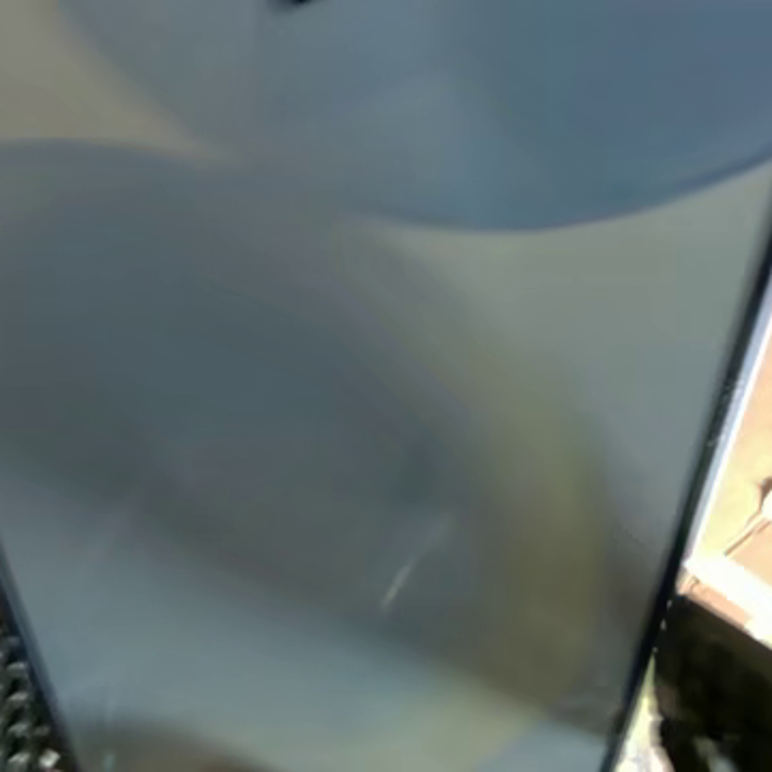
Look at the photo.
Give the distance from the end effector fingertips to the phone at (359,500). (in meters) Roughly 0.021 meters.
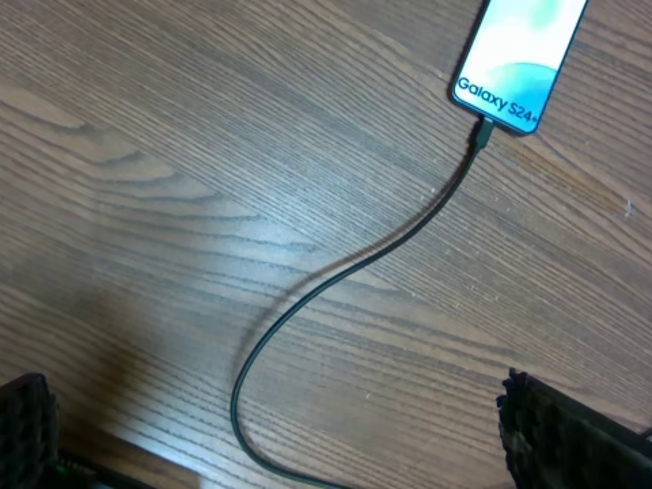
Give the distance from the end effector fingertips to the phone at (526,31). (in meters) Roughly 0.370 meters.
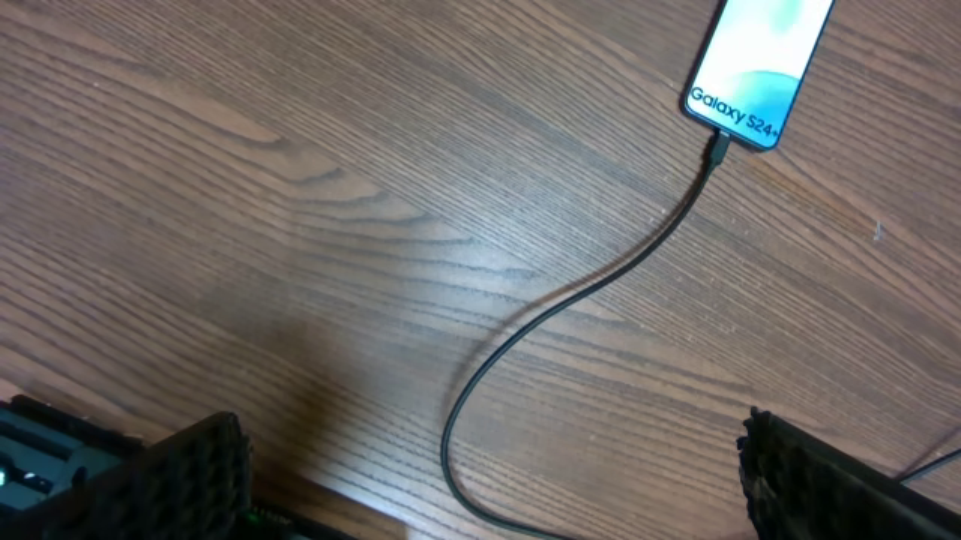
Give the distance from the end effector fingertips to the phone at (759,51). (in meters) Roughly 0.361 meters.
